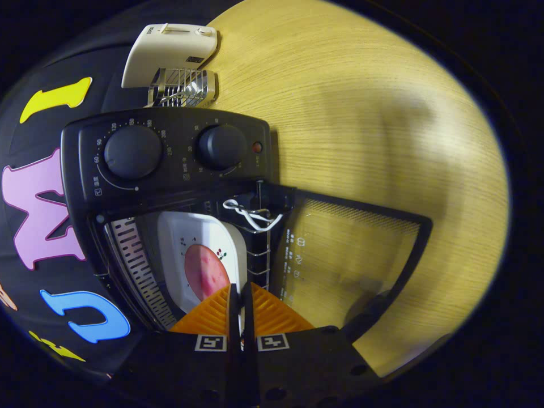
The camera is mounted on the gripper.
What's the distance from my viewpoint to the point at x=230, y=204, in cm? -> 15.6cm
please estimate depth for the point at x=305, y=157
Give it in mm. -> 166mm
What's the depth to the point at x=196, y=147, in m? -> 0.115m
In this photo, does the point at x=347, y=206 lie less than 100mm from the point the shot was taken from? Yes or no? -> no
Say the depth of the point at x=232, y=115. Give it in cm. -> 13.1cm
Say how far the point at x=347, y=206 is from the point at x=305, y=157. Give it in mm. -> 64mm
